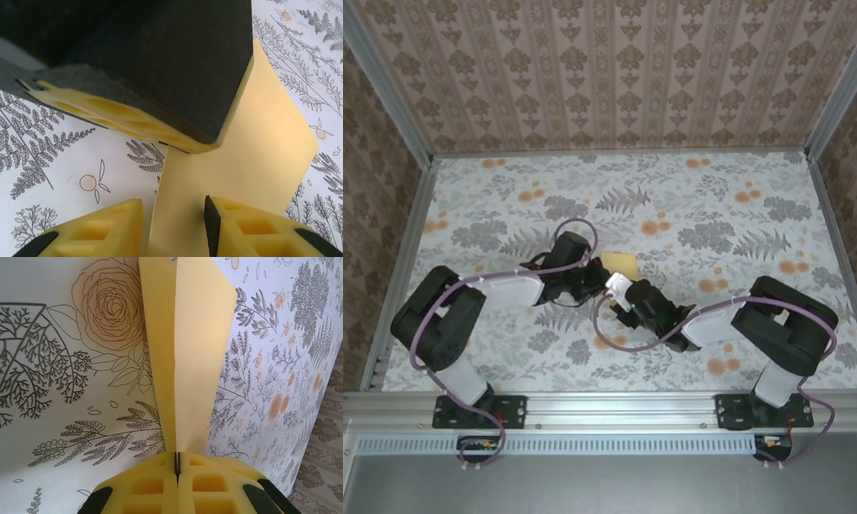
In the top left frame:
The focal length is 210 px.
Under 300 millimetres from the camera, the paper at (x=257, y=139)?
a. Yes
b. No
a. Yes
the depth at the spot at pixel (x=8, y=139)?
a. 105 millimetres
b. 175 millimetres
a. 105 millimetres
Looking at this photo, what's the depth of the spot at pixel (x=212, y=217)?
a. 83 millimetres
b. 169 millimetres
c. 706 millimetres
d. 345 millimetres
a. 83 millimetres
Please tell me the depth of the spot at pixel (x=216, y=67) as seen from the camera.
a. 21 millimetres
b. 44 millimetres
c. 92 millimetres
b. 44 millimetres
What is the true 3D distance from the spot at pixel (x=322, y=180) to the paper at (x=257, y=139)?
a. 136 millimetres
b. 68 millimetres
b. 68 millimetres
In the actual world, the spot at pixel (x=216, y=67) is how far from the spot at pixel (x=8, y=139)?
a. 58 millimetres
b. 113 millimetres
b. 113 millimetres
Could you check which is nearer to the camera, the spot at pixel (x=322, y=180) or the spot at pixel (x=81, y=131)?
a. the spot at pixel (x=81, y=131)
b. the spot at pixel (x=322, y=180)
a. the spot at pixel (x=81, y=131)
